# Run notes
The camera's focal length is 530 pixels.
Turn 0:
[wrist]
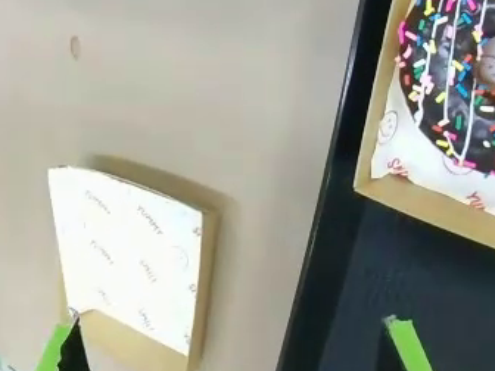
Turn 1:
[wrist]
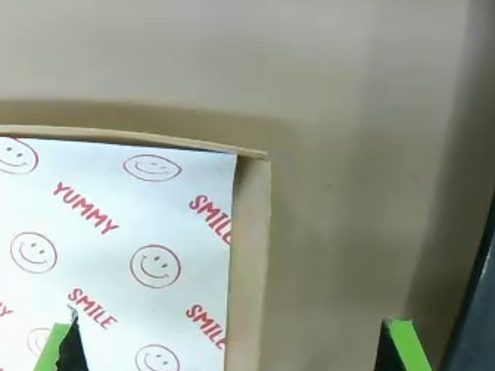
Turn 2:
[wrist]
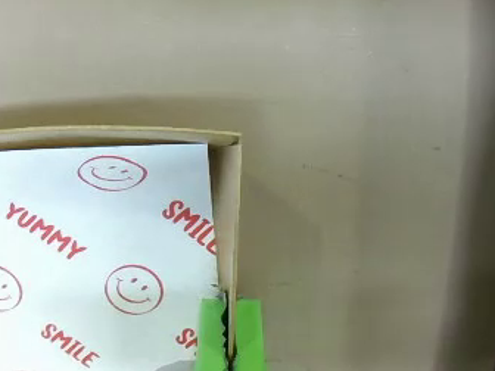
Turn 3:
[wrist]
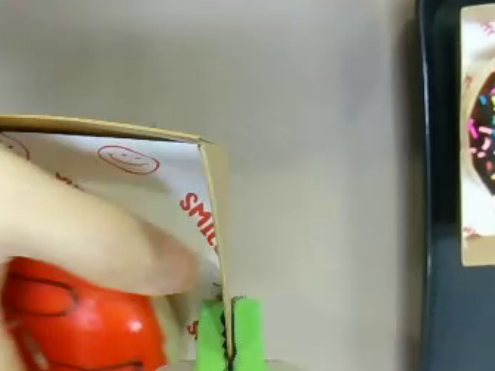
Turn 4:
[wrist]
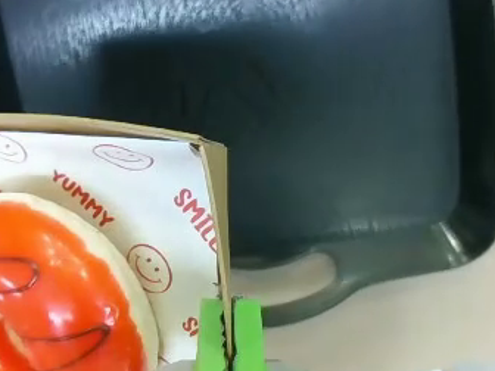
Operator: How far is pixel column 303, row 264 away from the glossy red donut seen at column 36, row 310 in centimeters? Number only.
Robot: 20.7
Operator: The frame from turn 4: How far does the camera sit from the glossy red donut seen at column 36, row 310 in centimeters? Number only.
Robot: 14.6
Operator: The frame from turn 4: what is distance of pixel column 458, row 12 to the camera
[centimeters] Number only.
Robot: 27.2
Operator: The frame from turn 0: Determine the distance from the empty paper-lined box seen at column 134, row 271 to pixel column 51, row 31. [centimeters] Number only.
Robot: 20.1
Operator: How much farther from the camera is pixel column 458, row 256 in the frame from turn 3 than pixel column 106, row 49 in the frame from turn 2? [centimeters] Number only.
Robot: 18.6
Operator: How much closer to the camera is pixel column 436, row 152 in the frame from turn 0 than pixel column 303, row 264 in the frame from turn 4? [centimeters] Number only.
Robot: 9.0
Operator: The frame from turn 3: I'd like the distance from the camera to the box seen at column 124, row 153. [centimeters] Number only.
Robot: 14.2
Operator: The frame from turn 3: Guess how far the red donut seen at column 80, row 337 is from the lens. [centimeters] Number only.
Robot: 15.3
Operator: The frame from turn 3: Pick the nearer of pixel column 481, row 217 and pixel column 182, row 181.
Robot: pixel column 182, row 181
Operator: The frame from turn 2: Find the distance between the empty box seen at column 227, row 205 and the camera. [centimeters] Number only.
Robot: 14.2
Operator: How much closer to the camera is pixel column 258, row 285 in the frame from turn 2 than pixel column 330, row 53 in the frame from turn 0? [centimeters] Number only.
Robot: 12.8
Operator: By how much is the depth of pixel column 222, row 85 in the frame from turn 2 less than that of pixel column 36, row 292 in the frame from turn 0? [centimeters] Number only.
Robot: 33.0
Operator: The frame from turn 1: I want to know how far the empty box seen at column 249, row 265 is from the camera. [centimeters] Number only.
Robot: 18.8
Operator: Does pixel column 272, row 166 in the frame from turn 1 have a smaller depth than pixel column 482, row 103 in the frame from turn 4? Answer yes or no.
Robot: Yes.
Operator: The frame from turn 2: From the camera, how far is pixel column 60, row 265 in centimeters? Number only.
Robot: 14.4
